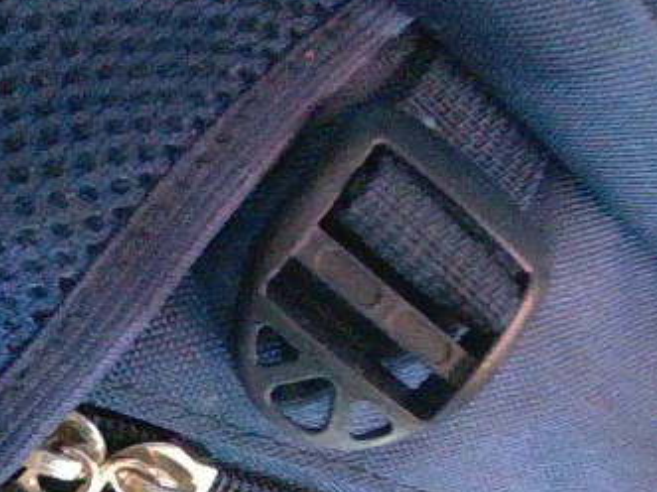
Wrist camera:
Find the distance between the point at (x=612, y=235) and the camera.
That's 4.8 in.
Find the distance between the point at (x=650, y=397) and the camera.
That's 5.1 in.
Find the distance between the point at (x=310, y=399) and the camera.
That's 4.0 in.
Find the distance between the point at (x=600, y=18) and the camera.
That's 4.2 in.
